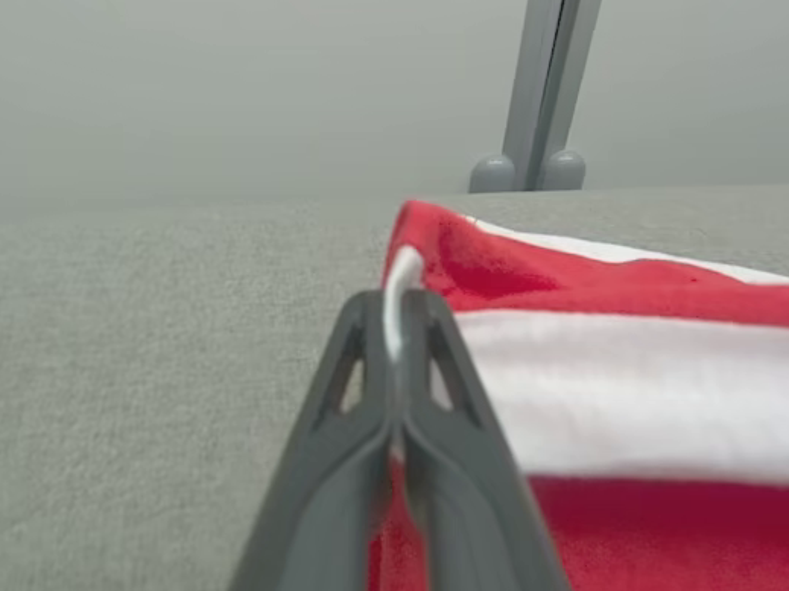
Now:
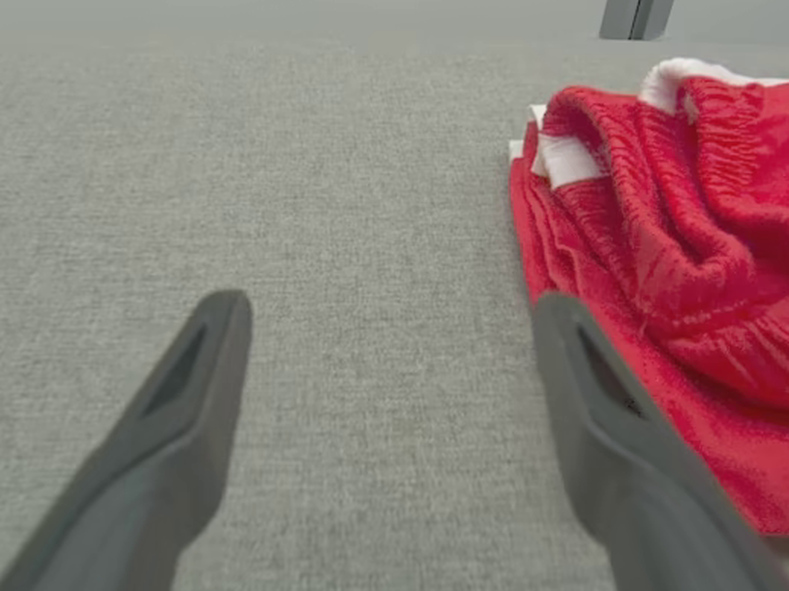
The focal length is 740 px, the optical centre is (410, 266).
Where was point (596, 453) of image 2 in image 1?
on the gripper
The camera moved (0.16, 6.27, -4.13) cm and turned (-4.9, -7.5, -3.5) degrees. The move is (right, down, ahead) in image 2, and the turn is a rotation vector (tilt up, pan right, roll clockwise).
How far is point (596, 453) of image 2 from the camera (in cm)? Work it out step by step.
Same point in image 1: it moves with the camera, so can't triangulate
Depth: about 7.9 cm
